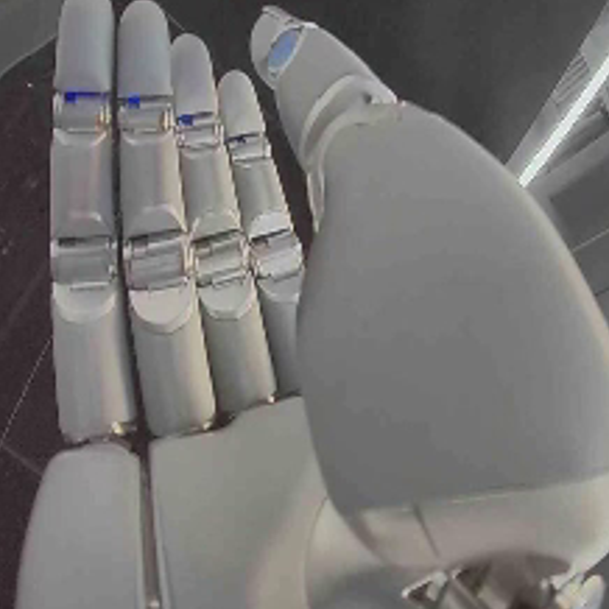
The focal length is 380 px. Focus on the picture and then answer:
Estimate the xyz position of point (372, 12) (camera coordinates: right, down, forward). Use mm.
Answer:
(192, -664, 919)

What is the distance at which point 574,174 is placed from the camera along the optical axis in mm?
2393

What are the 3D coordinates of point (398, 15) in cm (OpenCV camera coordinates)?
(27.1, -66.8, 92.6)

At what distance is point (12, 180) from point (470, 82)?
126.8 centimetres

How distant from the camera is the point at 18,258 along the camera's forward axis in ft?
2.065

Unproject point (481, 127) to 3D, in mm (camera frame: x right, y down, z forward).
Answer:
(611, -465, 1125)

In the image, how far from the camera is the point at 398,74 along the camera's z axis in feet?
3.351

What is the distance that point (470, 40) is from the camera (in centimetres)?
96.2

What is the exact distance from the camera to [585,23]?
0.893 meters

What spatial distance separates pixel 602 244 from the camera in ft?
7.198

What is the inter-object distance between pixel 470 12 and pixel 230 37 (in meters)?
0.739

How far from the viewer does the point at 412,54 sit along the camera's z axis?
990 mm

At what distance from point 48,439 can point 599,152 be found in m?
3.306

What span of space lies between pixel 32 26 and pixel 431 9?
1056 millimetres

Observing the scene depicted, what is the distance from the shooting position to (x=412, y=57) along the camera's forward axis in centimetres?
99.4

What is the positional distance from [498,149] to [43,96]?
137.8cm

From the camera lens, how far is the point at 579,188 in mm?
2354
